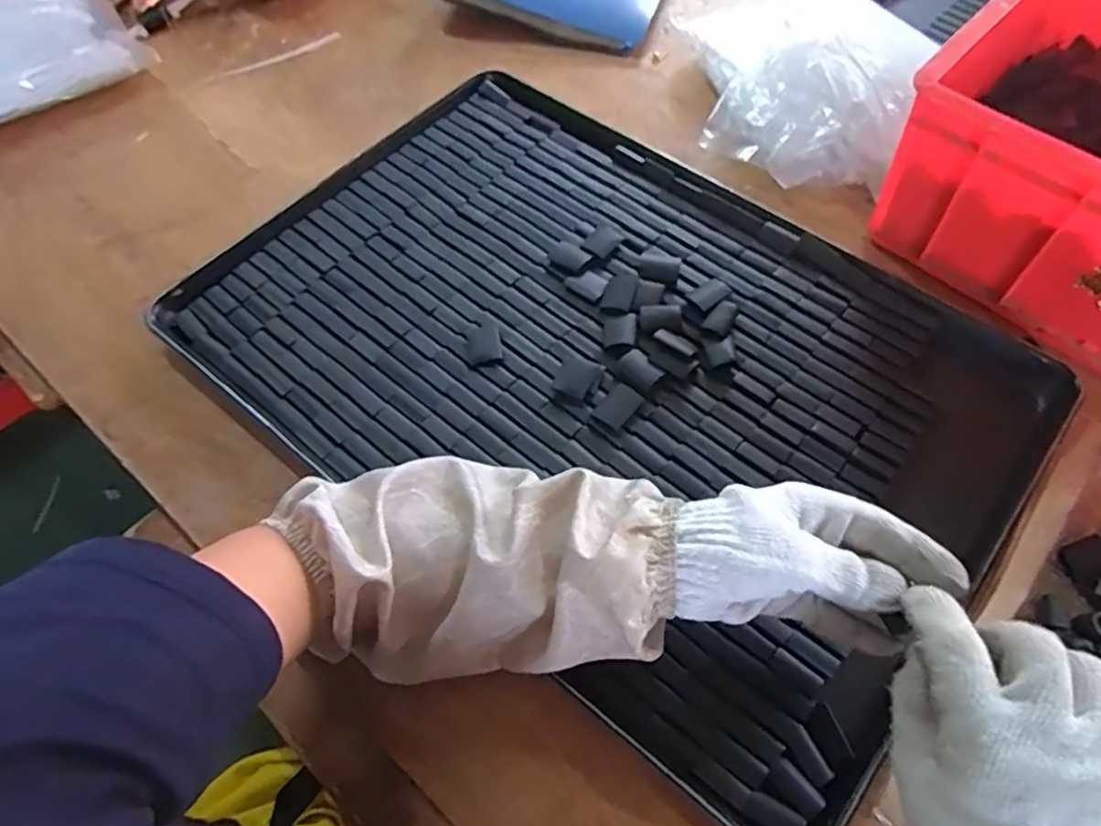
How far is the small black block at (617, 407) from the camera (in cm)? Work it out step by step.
Edge pixels: (632, 388), (602, 426)
Actual size ≈ 3.4 cm
Apparent size = √((632 − 602)² + (426 − 388)²) = 48 px
Focal length ≈ 630 px
Depth = focal length × actual size / apparent size = 630 × 3.4 / 48 = 44.6 cm
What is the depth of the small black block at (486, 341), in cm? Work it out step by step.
Edge pixels: (484, 322), (483, 366)
Actual size ≈ 3.3 cm
Apparent size = √((484 − 483)² + (366 − 322)²) = 44 px
Depth = focal length × actual size / apparent size = 630 × 3.3 / 44 = 47.2 cm
